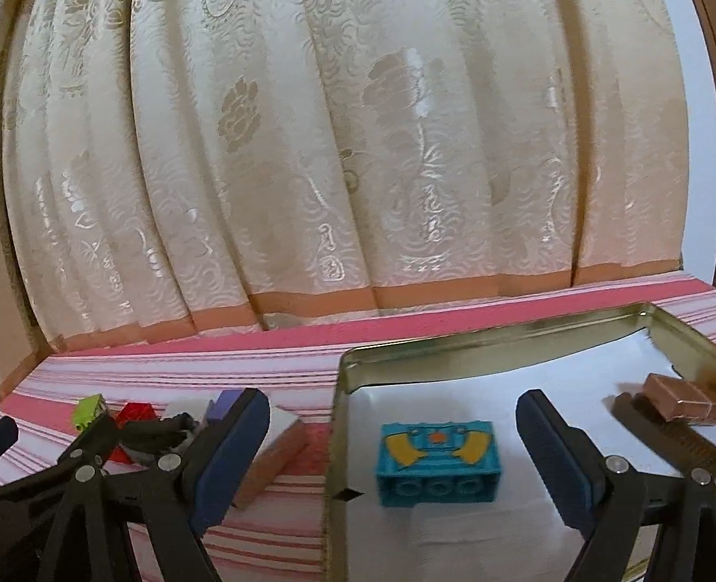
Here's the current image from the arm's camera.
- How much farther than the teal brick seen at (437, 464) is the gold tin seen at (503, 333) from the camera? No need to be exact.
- 10 centimetres
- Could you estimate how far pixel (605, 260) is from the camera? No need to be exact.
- 38 centimetres
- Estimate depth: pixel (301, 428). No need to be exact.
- 22 centimetres
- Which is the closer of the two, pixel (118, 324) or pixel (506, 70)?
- pixel (506, 70)
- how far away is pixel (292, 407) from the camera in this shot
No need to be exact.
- 27 centimetres
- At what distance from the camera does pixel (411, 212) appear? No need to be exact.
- 37 centimetres
